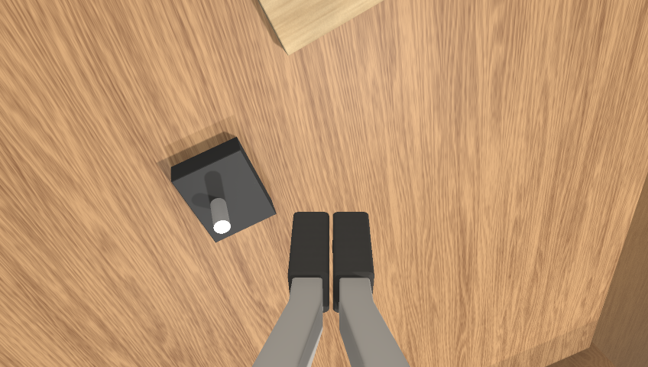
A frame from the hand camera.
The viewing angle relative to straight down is 38°.
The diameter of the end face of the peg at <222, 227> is 0.012 m.
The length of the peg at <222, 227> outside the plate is 0.027 m.
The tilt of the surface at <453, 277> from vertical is 90°.
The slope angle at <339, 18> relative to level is 0°.
